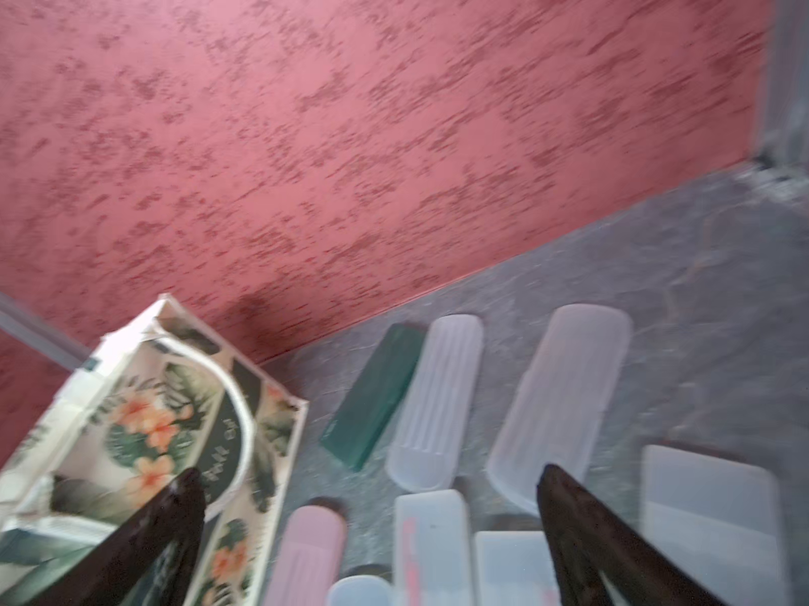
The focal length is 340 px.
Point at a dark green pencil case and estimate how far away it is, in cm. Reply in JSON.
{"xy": [371, 404], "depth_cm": 45.5}
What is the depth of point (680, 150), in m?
0.44
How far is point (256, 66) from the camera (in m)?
0.40
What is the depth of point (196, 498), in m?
0.09
